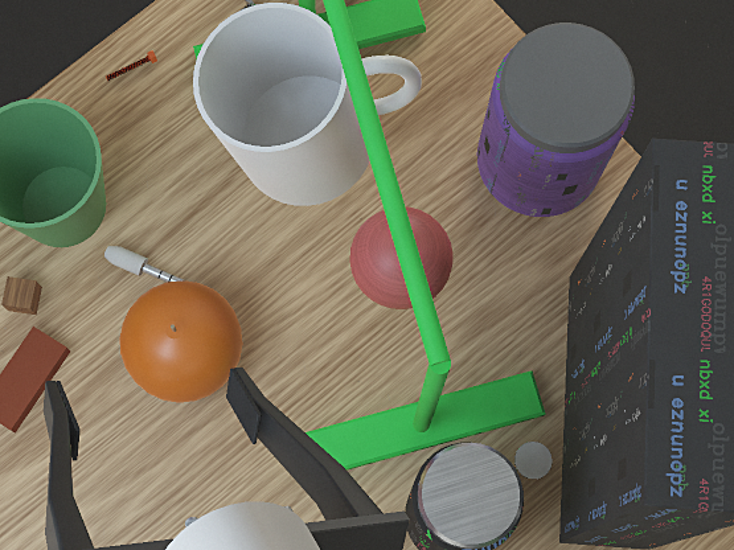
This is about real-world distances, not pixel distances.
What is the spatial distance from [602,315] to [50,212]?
38.9 cm

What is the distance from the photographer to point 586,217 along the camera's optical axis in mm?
986

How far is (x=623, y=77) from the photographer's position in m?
0.859

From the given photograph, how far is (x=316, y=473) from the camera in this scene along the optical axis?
55.4 centimetres

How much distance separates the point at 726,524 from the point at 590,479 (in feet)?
0.378

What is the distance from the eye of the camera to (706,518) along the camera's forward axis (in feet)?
2.295

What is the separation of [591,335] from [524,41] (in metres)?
0.179

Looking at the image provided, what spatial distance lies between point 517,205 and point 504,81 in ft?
0.425

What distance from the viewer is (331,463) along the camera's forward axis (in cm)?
55.4

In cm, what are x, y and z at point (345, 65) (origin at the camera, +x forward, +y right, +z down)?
(76.2, -1.1, -11.1)

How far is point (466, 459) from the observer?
0.793 m

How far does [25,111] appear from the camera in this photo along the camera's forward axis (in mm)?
912

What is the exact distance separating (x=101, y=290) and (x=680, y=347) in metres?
0.439

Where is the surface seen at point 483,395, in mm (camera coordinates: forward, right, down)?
(944, 76, 79)

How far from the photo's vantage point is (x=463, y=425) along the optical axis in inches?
36.98

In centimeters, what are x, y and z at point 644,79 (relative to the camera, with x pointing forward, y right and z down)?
(188.2, 36.0, -25.3)

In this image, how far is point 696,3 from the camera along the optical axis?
190.8 centimetres

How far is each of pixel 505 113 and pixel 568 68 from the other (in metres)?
0.045
